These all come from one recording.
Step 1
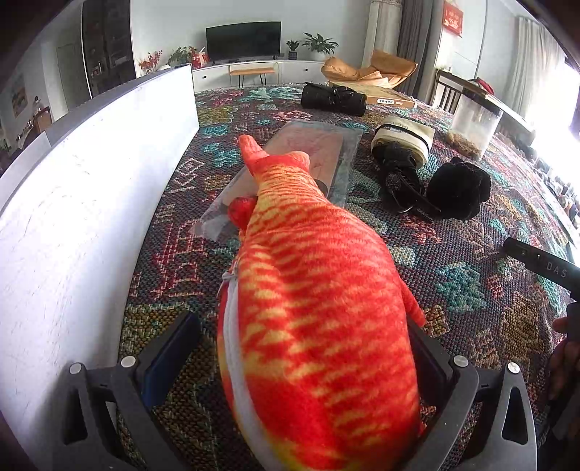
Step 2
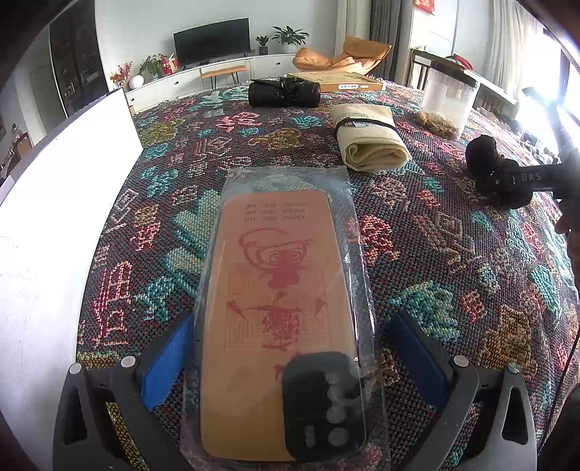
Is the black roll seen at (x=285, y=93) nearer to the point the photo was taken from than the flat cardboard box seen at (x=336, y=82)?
Yes.

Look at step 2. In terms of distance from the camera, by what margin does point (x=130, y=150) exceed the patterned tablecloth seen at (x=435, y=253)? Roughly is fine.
~64 mm.

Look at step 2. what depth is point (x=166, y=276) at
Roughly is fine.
~124 mm.

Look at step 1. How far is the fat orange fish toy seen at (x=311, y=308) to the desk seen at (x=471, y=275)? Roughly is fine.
~148 mm.

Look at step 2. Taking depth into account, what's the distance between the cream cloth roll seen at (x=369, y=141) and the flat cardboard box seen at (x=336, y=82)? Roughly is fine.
~300 mm.

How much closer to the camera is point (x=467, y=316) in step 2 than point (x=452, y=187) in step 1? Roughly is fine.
41 mm.

